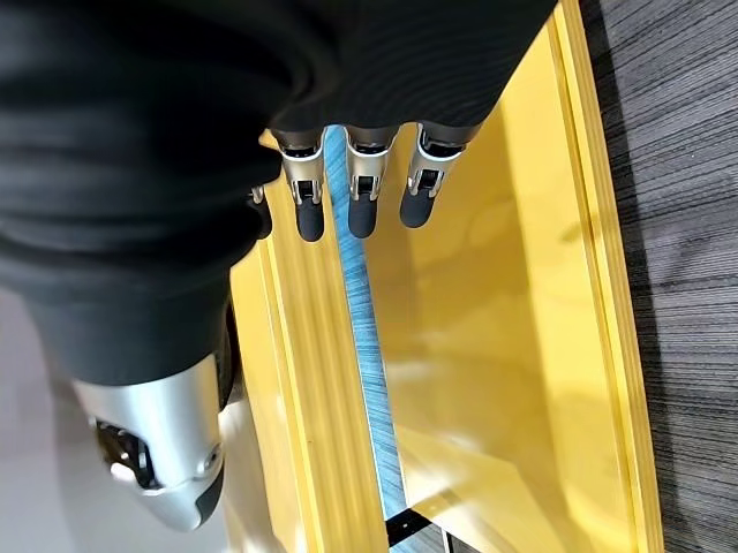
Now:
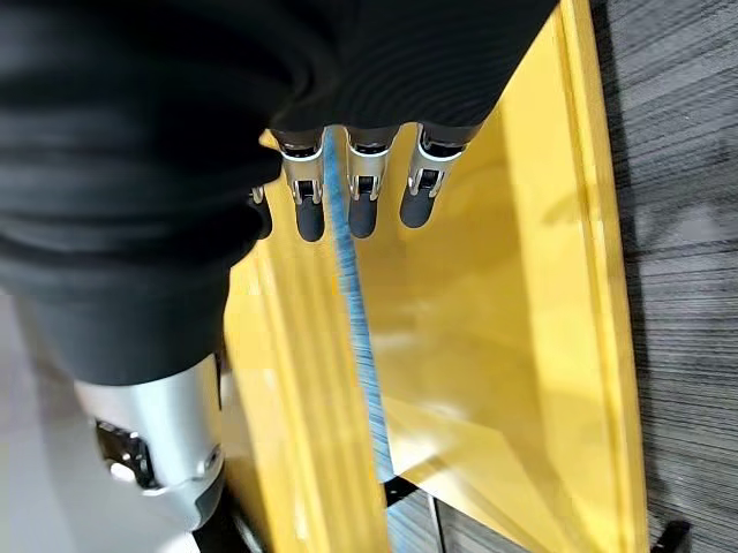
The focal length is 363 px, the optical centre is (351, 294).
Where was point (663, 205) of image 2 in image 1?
[673, 239]
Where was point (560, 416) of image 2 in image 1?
[575, 448]
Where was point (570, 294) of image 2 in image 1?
[580, 324]
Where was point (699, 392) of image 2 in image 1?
[719, 427]
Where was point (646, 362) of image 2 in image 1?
[663, 395]
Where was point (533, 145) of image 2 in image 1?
[540, 182]
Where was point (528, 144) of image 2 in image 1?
[536, 181]
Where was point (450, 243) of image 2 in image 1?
[462, 273]
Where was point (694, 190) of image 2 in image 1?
[703, 225]
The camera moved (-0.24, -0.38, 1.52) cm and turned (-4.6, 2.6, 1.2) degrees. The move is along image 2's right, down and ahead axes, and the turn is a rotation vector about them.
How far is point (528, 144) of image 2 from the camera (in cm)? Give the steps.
Same point in image 1: (536, 181)
Lens distortion: small
Corrected for the turn = (536, 181) rotated by (4.6, -2.6, -1.2) degrees = (518, 147)
Disparity in x = 518 − 528 = -10 px
Pixels from centre = 518 − 351 = 167 px
Depth = (focal length × move right − pixels from centre × move ahead) ÷ disparity = (363 × (-0.24) − 167 × 1.52) ÷ (-10) = (-87.12 − 253.84) ÷ (-10) = -340.96 ÷ (-10) = 34.1 cm
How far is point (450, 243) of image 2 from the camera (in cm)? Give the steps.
Same point in image 1: (462, 273)
Lens distortion: small
Corrected for the turn = (462, 273) rotated by (4.6, -2.6, -1.2) degrees = (444, 242)
Disparity in x = 444 − 450 = -6 px, too small to triangulate
Depth ≈ 43.4 cm
